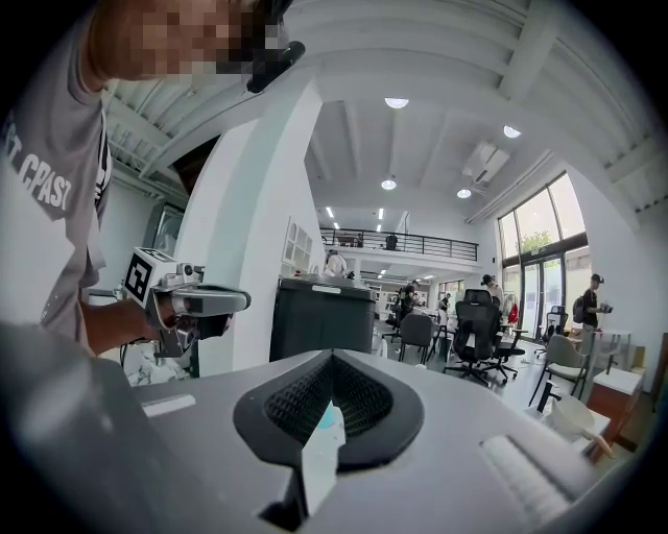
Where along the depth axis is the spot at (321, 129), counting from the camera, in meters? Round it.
4.33 m
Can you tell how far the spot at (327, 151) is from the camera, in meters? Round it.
5.32 m
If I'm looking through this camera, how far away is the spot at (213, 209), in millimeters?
1193 mm
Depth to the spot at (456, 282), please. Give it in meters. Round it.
6.54 m
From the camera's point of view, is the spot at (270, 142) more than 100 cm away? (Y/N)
N
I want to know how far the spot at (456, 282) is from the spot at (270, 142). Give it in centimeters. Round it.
874 cm
